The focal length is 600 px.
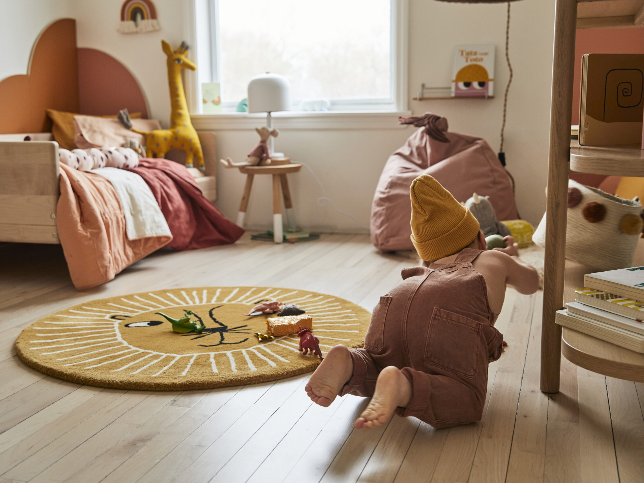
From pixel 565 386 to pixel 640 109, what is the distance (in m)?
0.68

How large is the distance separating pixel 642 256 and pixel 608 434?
93 cm

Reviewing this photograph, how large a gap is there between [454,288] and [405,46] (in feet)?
8.38

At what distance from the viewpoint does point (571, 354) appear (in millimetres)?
1204

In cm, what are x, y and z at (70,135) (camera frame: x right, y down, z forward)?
(-157, -66, 373)

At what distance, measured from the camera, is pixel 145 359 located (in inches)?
63.8

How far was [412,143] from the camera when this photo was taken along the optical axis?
3318 mm

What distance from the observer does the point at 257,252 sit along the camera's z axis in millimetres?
3178

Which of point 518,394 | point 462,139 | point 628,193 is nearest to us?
point 518,394

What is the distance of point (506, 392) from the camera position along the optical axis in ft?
4.69

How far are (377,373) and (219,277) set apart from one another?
145 centimetres

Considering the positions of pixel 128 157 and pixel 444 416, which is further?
pixel 128 157

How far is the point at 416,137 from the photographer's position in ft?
10.8

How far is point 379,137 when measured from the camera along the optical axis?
3598 millimetres

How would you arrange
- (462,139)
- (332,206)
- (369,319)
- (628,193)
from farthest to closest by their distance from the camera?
1. (332,206)
2. (462,139)
3. (628,193)
4. (369,319)

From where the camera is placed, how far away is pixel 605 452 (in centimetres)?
115

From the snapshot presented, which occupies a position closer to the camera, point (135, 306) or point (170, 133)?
point (135, 306)

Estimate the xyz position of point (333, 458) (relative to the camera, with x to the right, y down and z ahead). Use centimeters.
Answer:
(2, 41, 114)

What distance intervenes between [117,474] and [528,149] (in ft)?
9.48

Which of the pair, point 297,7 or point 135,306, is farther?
point 297,7

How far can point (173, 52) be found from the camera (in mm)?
3771

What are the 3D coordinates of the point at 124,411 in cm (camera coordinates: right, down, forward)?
(-44, 38, 134)

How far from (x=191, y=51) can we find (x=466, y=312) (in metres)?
3.23
